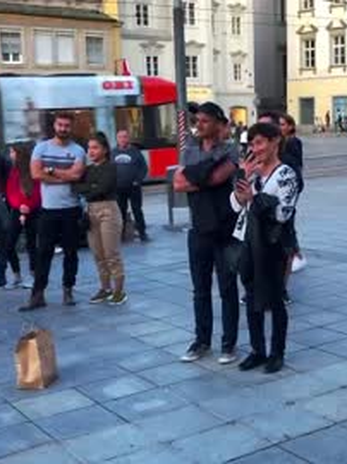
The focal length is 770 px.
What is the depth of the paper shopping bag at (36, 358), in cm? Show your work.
Edge pixels: (36, 327), (36, 389)
True span ~ 39.7 cm
Span in pixels = 389 - 327 = 62 px
Distance = focal length * true span / span in pixels = 770 * 39.7 / 62 = 493.0 cm
